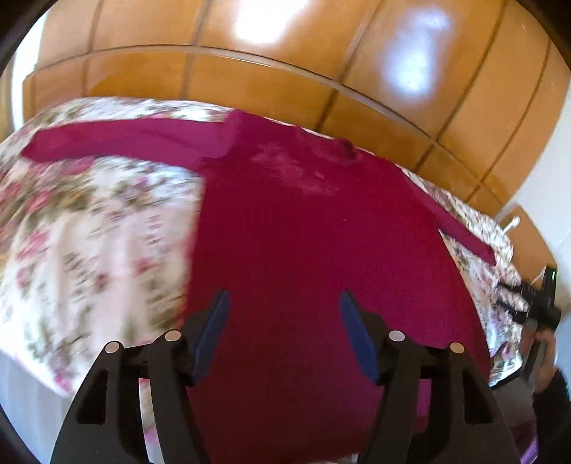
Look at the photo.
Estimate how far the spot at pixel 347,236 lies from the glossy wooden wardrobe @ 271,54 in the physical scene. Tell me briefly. Around 18.7 in.
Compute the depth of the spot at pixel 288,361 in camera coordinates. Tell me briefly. 5.5 in.
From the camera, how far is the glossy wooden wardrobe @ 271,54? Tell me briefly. Somewhere near 15.5 in.
